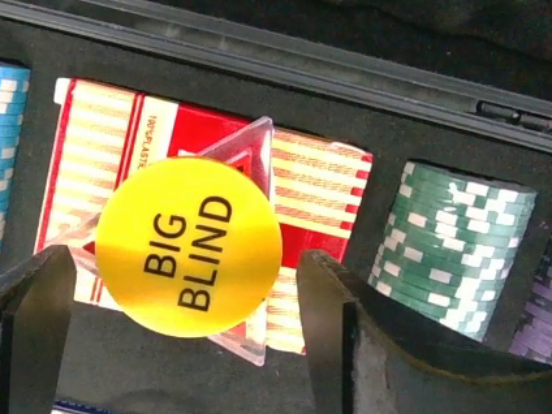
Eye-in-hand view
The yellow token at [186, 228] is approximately 5.0cm in width.
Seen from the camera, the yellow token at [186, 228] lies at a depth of 14.9cm.
